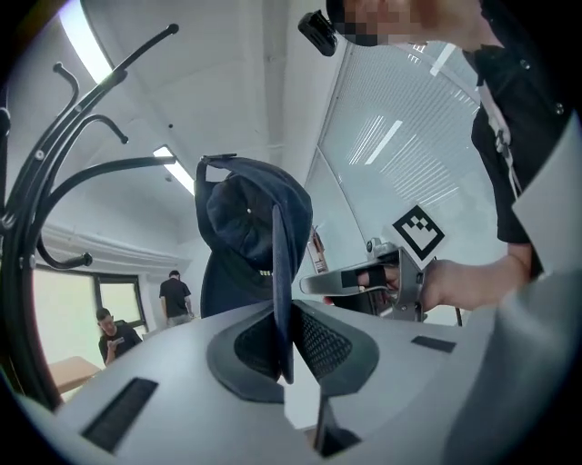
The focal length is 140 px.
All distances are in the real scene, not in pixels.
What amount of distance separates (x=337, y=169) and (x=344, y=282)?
131.9 centimetres

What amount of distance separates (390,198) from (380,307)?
2.848ft

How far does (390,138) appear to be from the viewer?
0.643 m

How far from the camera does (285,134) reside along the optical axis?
6.967 feet

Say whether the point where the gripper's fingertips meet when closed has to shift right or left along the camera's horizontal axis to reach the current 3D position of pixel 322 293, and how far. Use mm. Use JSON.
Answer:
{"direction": "right", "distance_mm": 43}

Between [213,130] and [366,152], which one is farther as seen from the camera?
[213,130]

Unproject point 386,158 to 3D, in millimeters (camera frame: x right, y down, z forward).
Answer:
(630, -482, 721)

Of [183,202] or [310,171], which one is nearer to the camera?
[310,171]

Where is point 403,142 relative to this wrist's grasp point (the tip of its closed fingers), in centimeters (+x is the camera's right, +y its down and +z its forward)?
(65.9, -58.6, 47.3)

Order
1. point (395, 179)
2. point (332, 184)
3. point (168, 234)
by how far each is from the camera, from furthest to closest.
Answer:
point (168, 234)
point (332, 184)
point (395, 179)

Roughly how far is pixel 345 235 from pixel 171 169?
231.2 centimetres

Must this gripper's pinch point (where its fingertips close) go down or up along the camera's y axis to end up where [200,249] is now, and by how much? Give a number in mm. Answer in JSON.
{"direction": "down", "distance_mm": 391}

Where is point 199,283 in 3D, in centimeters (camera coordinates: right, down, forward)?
(-223.7, 128.2, 291.8)

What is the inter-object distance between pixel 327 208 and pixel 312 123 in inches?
40.00

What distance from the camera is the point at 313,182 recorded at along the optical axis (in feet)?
5.934

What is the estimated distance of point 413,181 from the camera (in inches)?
23.88

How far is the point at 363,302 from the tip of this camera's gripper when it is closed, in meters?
0.155

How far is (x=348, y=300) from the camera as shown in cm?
20.6

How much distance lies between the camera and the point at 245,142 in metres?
2.072

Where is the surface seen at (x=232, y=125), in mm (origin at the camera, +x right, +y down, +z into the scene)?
(-891, -1649, 1711)

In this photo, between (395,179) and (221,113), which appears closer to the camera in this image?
(395,179)

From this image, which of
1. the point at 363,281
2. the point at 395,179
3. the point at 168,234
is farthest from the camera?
the point at 168,234

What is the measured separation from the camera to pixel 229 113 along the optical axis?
4.938ft

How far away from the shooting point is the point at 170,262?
2.473m

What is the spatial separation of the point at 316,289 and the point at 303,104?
1.974m

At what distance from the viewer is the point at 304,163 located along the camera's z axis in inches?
71.84

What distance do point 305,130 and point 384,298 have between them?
75.58 inches
